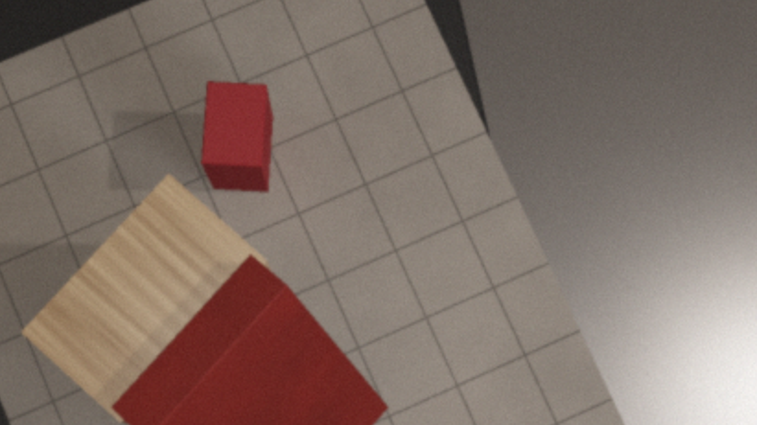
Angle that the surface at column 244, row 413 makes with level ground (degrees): 73
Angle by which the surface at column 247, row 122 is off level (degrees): 0
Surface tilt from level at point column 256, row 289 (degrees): 17
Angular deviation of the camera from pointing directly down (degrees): 10
